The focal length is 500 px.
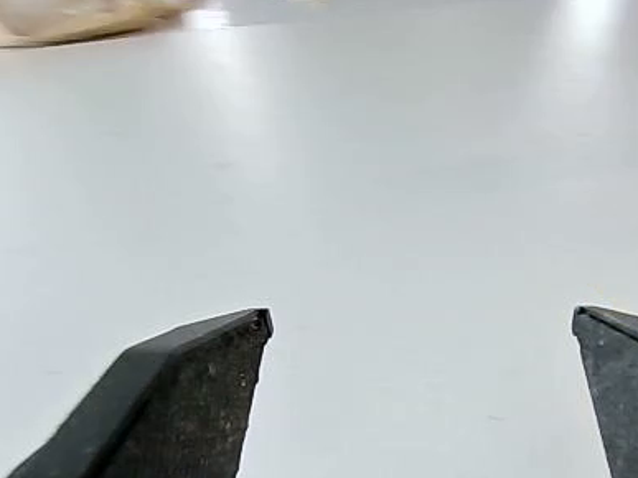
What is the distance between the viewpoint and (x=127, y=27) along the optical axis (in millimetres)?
567

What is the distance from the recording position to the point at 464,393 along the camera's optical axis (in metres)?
0.173

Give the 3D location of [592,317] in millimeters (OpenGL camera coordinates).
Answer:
(51, -14, -85)

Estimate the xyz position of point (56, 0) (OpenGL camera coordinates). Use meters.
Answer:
(-0.238, 0.219, -0.541)

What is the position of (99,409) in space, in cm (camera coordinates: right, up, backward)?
(-2.6, -2.1, -6.4)

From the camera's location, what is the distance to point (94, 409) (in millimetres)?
64

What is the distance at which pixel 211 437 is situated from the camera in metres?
0.079

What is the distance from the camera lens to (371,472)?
6.04 inches

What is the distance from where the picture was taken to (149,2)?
1.909 ft

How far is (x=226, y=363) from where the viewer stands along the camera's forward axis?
0.086m

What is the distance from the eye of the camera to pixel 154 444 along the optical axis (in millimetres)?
64

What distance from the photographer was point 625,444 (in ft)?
0.225
